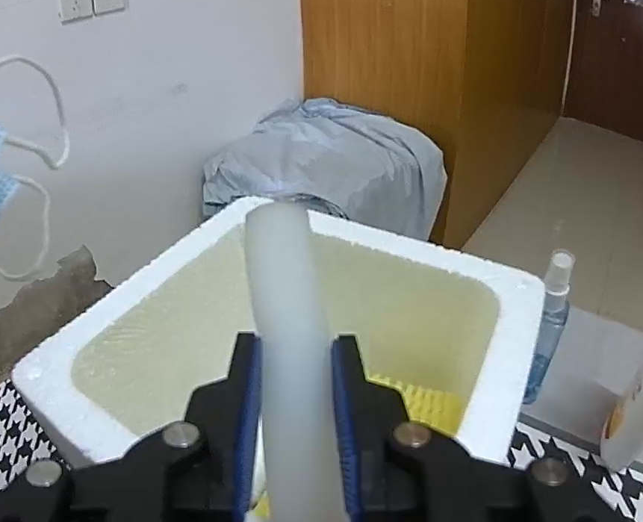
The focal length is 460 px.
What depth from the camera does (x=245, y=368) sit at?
0.10m

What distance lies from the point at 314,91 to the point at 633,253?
5.163 feet

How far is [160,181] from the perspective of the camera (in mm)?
1221

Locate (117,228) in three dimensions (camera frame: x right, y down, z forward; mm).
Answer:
(-554, -82, 1160)

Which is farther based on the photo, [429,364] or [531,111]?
[531,111]

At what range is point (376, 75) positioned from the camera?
4.494 ft

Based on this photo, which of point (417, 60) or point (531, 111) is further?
point (531, 111)

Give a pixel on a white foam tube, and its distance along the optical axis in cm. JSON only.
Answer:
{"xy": [290, 357], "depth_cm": 11.7}

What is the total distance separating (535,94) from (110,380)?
250.4cm

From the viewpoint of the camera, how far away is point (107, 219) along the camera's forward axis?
3.683 feet

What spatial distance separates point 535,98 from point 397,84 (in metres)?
1.29

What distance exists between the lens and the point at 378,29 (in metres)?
1.27

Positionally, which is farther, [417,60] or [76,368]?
[417,60]

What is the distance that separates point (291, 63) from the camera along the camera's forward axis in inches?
57.47

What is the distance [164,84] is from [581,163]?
2.48 metres

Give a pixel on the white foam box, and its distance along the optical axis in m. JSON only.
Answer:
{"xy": [447, 260], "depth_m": 0.218}

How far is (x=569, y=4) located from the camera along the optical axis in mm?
2570

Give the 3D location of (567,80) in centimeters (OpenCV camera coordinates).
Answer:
(197.5, -139.0, 305.3)

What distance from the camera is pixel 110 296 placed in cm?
19.6
